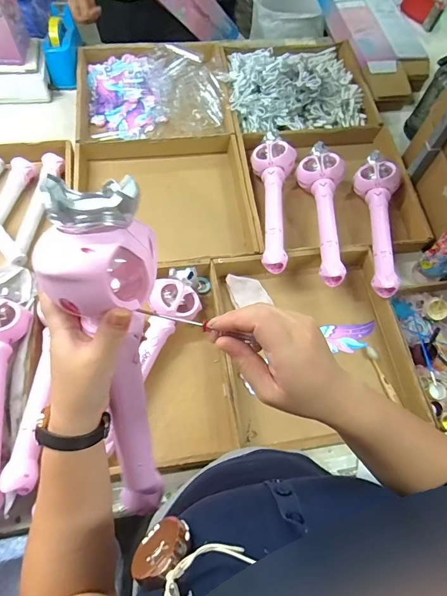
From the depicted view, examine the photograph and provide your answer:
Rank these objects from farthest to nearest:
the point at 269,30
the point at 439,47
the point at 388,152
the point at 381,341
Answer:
1. the point at 269,30
2. the point at 439,47
3. the point at 388,152
4. the point at 381,341

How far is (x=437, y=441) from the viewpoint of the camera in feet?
1.140

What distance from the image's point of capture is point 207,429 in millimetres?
665

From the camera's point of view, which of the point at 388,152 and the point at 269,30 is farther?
the point at 269,30

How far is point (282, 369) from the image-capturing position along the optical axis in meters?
0.261

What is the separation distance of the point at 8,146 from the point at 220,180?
0.486m

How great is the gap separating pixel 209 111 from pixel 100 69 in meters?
0.337

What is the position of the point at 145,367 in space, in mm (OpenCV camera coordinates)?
(-139, 123, 655)

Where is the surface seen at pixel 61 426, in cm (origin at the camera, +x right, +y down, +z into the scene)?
(-13.0, 10.3, 29.5)

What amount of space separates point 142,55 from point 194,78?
0.192 metres

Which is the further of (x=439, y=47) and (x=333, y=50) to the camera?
(x=439, y=47)

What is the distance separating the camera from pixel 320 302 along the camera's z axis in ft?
2.541

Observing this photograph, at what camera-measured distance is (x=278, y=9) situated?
132.2cm

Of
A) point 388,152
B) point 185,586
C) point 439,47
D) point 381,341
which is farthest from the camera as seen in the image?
point 439,47

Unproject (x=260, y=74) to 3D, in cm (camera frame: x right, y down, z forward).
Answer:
(9.1, -54.9, 90.7)

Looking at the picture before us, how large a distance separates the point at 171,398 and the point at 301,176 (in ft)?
1.891

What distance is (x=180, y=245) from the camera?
0.851m

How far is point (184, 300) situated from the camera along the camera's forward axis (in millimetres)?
703

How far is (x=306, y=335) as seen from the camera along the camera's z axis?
0.889 feet

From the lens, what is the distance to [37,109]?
37.68 inches

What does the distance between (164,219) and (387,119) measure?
666 millimetres

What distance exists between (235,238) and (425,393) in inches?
19.53

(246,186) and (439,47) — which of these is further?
(439,47)
